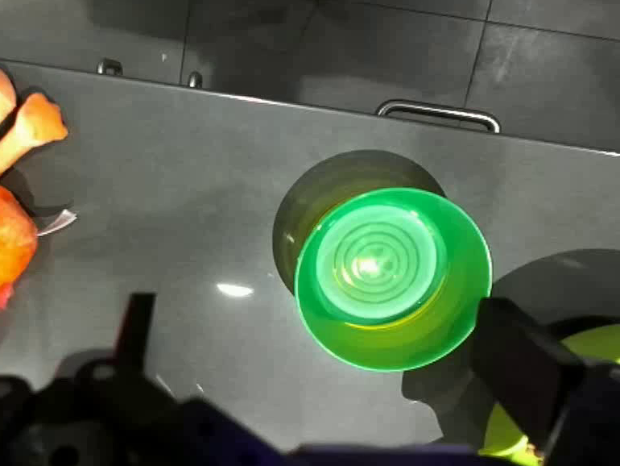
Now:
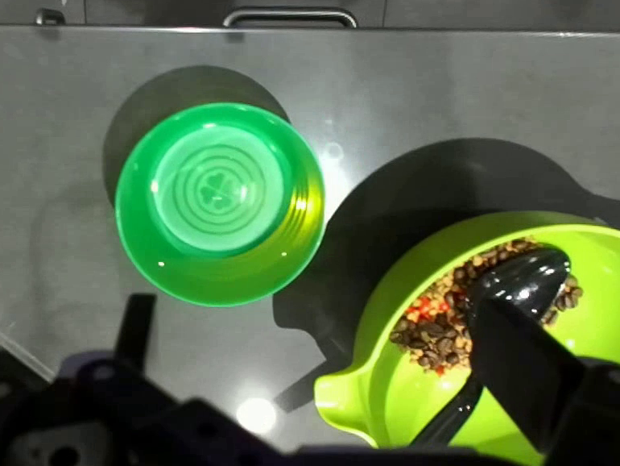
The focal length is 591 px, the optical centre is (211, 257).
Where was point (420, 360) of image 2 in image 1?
[535, 449]
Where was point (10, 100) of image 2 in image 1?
[204, 156]
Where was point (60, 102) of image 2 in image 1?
[248, 165]
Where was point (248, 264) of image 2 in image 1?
[393, 334]
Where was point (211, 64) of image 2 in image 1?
[389, 150]
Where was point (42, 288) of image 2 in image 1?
[192, 326]
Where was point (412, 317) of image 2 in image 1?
hidden
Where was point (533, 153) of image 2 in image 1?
out of view
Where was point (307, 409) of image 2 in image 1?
out of view
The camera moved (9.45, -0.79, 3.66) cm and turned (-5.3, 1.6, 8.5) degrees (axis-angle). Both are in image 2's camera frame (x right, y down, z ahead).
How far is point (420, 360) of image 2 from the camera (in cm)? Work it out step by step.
In image 1: (535, 449)
Lens distortion: small
Without the rotation = (535, 449) rotated by (5.3, -1.6, -8.5) degrees = (527, 342)
Shift in x = 527 − 420 = 107 px
Pixels from centre = 527 − 211 = 316 px
Depth = (focal length × move right − pixels from centre × move ahead) / shift = (591 × 9.45 − 316 × 3.66) / 107 = (5584.95 − 1156.56) / 107 = 4428.39 / 107 = 41.4 cm
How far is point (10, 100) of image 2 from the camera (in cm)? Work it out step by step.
In image 1: (204, 156)
Lens distortion: small
Without the rotation = (204, 156) rotated by (5.3, -1.6, -8.5) degrees = (168, 102)
Shift in x = 168 − 10 = 158 px
Pixels from centre = 168 − 211 = -43 px
Depth = (focal length × move right − pixels from centre × move ahead) / shift = (591 × 9.45 − (-43) × 3.66) / 158 = (5584.95 − (-157.38)) / 158 = 5742.33 / 158 = 36.3 cm
